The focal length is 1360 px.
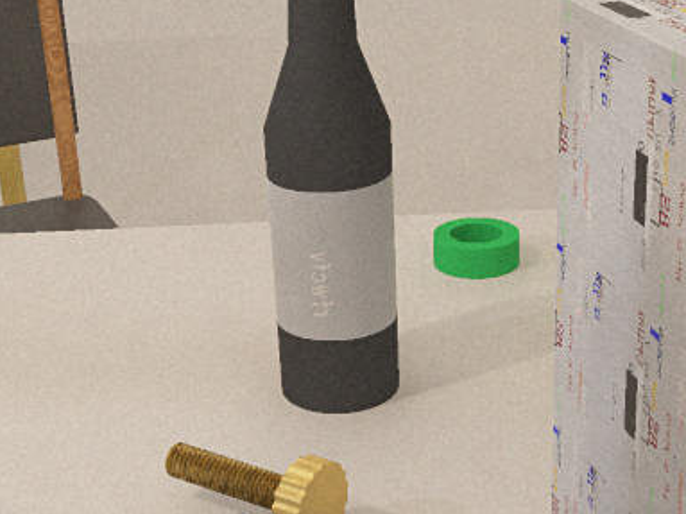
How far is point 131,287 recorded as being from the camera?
0.82 meters

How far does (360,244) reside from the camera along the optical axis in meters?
0.63

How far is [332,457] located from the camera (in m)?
0.63

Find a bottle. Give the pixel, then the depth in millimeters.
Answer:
(330,190), 619 millimeters

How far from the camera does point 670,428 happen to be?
43.0 centimetres

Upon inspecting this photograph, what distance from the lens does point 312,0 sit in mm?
600

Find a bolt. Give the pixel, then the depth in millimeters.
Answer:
(291, 496), 540 millimeters

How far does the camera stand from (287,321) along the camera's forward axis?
65.6 cm

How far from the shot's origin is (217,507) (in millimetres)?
592
